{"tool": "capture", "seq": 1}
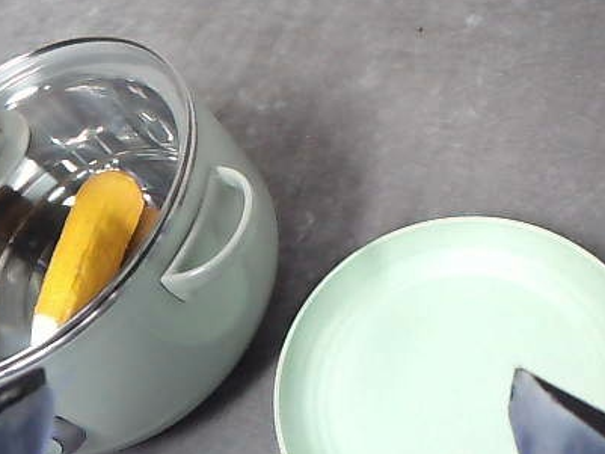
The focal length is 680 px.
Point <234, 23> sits 64.7 centimetres from the camera.
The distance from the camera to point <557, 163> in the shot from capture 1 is 43.8 centimetres.
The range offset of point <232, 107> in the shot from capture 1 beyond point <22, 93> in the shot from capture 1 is 12.0 centimetres.
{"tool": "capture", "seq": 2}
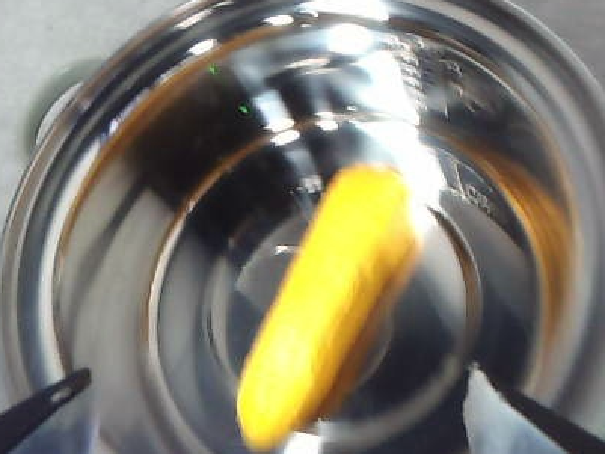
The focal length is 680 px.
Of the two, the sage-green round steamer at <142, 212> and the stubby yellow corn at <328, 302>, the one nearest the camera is the stubby yellow corn.
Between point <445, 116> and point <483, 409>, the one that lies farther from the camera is point <445, 116>.
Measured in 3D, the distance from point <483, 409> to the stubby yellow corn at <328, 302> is 15.1 centimetres.
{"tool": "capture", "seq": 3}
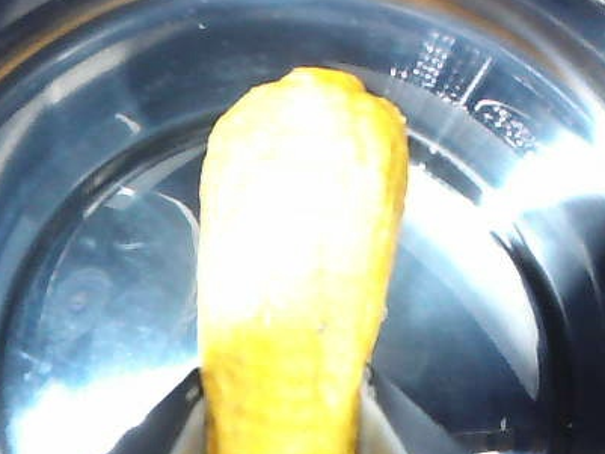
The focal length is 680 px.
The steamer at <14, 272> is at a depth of 16.9 centimetres.
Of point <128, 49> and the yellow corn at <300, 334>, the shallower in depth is the yellow corn at <300, 334>.
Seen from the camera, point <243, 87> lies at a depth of 17.1 centimetres.
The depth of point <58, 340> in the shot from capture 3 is 17.6 centimetres.
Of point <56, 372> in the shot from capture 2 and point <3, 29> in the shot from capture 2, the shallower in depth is point <56, 372> in the shot from capture 2.
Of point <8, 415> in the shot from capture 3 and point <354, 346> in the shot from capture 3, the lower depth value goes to point <354, 346> in the shot from capture 3.
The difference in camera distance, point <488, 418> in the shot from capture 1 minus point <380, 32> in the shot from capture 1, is -20.1 centimetres.
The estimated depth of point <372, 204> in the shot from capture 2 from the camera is 29.5 centimetres.
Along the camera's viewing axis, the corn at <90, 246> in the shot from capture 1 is 42.2 centimetres out.
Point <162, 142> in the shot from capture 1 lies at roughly 48.3 centimetres from the camera.
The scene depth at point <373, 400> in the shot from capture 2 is 31.5 centimetres.
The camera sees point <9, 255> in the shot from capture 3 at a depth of 16.7 centimetres.
